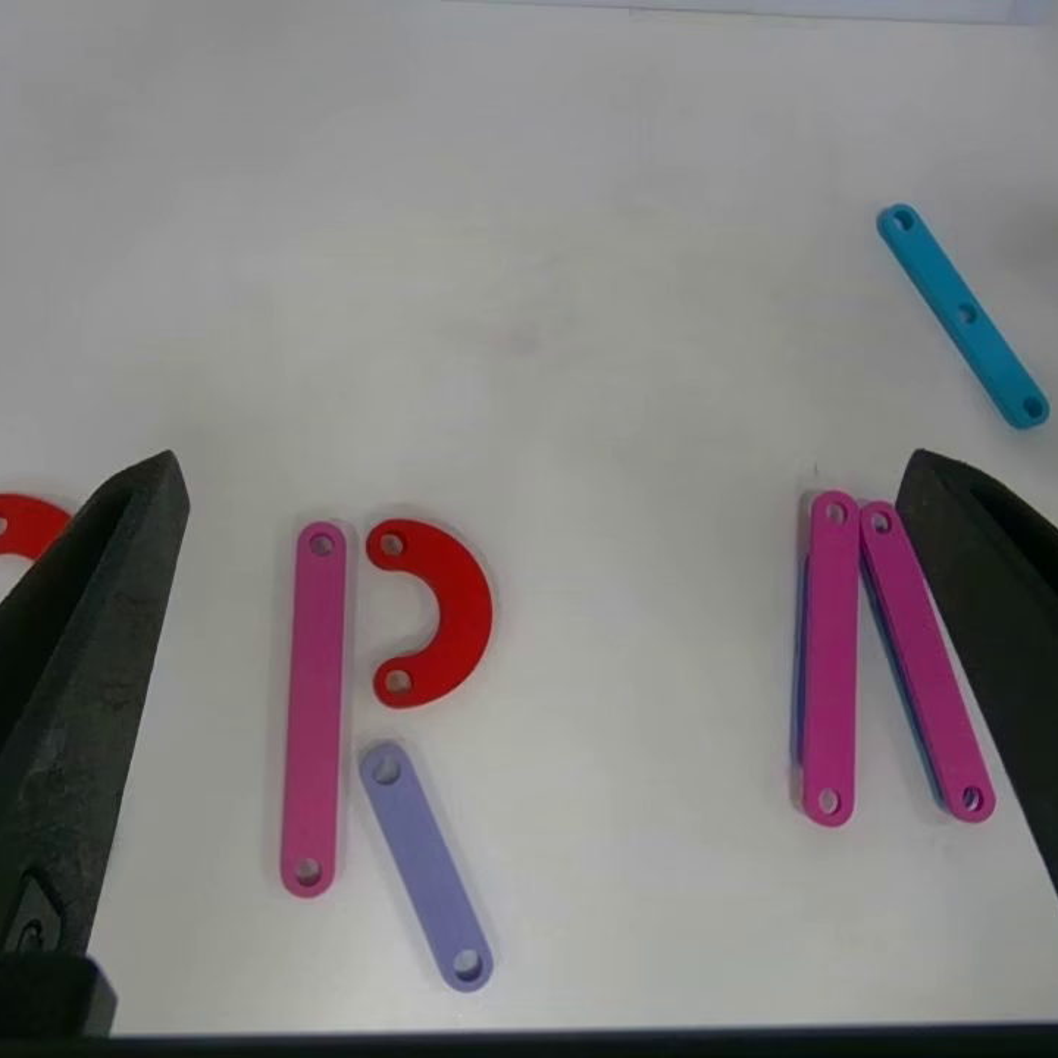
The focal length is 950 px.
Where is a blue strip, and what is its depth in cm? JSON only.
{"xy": [1013, 391], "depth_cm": 41.9}
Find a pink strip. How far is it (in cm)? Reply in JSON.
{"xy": [315, 714], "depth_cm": 33.1}
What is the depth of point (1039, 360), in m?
0.433
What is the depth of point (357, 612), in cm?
34.8
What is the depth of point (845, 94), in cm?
45.3
